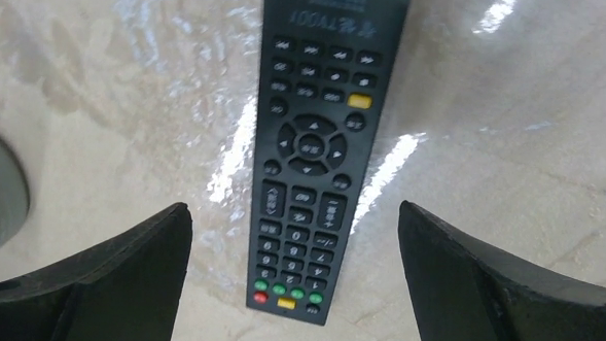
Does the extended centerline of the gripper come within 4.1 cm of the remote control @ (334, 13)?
Nope.

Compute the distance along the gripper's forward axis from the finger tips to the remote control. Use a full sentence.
Looking down the gripper's axis, the fingertips are behind the remote control by 3.7 cm.

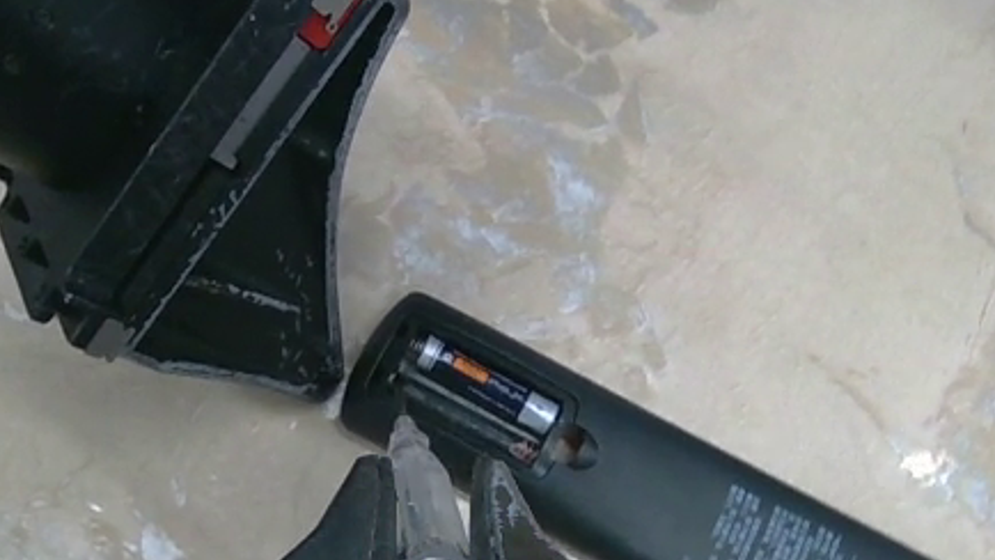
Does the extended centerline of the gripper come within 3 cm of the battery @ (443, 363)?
Nope.

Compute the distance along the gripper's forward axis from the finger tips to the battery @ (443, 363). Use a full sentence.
Looking down the gripper's axis, the fingertips are behind the battery @ (443, 363) by 8.5 cm.

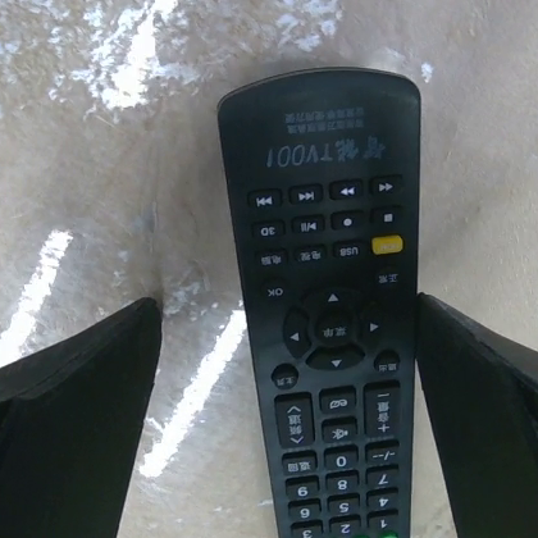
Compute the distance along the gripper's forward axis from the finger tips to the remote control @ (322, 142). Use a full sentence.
Looking down the gripper's axis, the fingertips are behind the remote control by 1.1 cm.

